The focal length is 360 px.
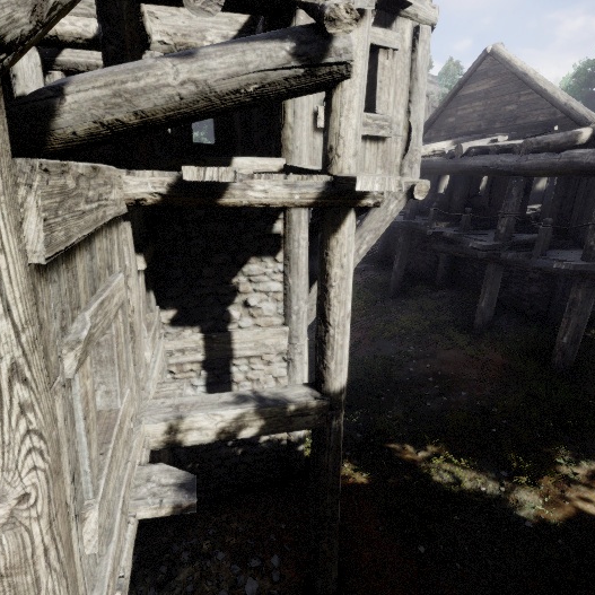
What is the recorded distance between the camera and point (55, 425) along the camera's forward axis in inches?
62.2

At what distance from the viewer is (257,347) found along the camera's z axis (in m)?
6.61

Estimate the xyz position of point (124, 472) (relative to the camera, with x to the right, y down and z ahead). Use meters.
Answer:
(-1.57, 1.58, 3.22)

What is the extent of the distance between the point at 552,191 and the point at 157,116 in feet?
68.2

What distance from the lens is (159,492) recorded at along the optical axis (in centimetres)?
336

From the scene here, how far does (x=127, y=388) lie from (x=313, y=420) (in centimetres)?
235

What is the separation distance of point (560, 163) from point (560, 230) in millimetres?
3042

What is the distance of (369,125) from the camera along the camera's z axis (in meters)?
6.07

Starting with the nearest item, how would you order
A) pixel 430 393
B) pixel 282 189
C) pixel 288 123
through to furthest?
pixel 282 189 < pixel 288 123 < pixel 430 393

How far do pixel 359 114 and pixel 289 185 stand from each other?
1.04 metres

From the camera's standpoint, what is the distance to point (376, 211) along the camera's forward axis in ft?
21.9

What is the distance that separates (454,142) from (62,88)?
13861 mm

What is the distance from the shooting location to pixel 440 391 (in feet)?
29.9

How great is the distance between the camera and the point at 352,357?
11.1 meters

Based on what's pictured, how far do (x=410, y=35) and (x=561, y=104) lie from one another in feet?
26.5

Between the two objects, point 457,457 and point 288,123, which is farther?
point 457,457

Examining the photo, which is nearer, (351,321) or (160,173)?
(160,173)

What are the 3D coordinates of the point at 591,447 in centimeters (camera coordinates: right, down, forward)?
(537, 275, 713)

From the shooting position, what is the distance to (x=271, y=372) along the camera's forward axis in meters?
6.87

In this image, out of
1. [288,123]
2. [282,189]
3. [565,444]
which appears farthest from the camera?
[565,444]

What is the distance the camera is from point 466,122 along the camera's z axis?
14.7m

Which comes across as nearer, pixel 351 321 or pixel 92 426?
pixel 92 426

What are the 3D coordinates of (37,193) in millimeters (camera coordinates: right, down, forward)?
(-1042, -417, 1366)
